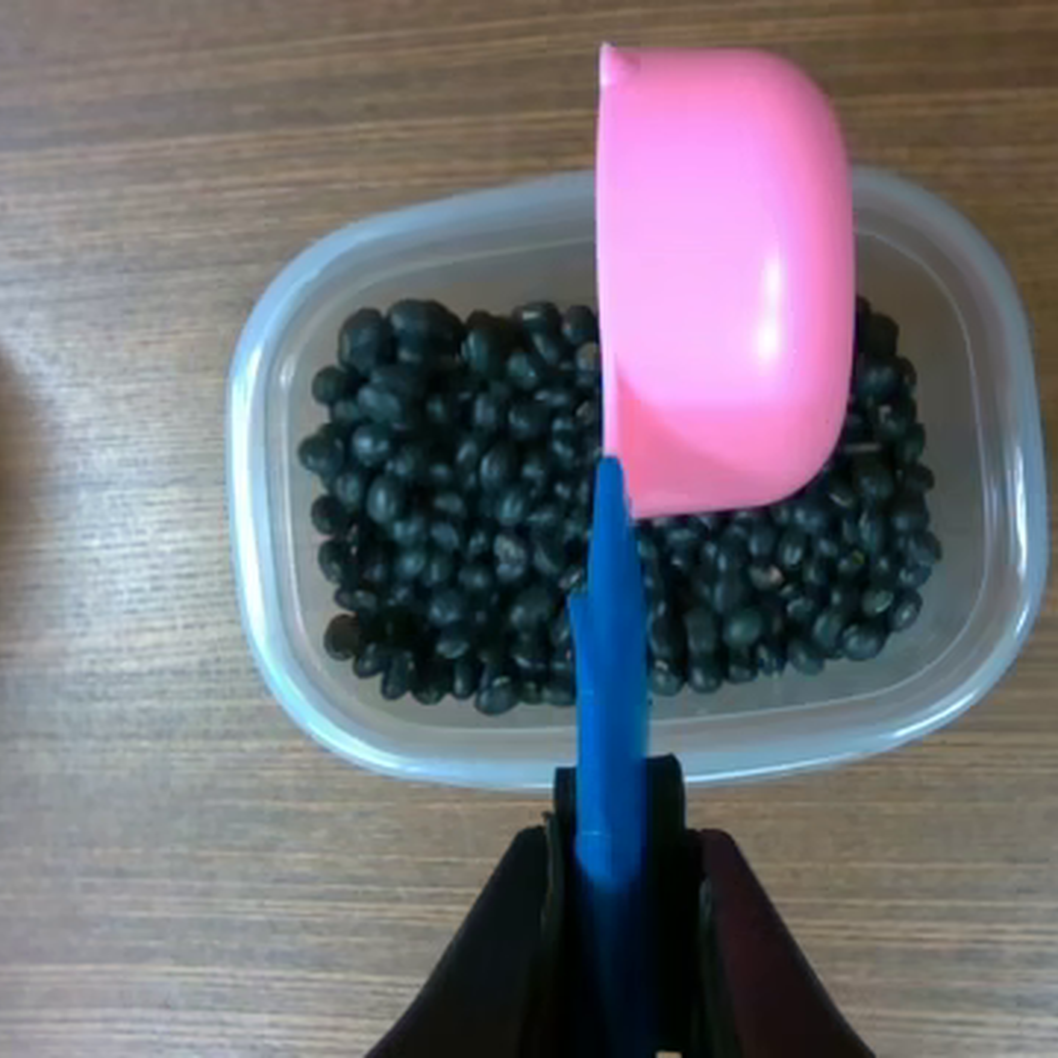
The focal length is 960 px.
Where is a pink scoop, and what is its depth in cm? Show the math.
Position in the image: (721, 163)
Endpoints: (598, 280), (853, 280)
Size in pixels = 853 - 598 = 255 px
True size ≈ 3.5 cm
Depth = focal length × true size / size in pixels = 960 × 3.5 / 255 = 13.2 cm
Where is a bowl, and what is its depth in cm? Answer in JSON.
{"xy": [486, 248], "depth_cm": 19.7}
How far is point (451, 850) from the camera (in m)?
0.262
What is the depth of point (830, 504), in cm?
22.2
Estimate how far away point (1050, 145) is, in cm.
25.3
